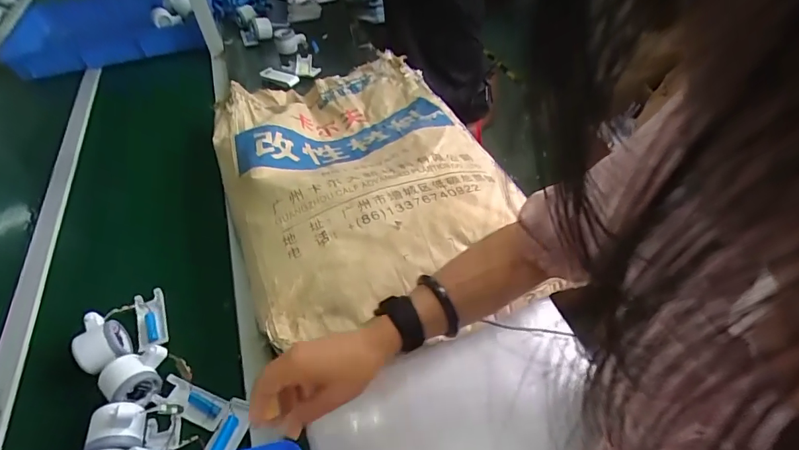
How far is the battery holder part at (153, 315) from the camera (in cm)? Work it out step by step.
Edge pixels: (154, 288), (161, 345)
Real span ≈ 8.7 cm
Span in the image = √((161 - 154)² + (345 - 288)²) = 57 px
Focal length ≈ 440 px
Distance = focal length · real span / span in the image = 440 · 8.7 / 57 = 67.2 cm
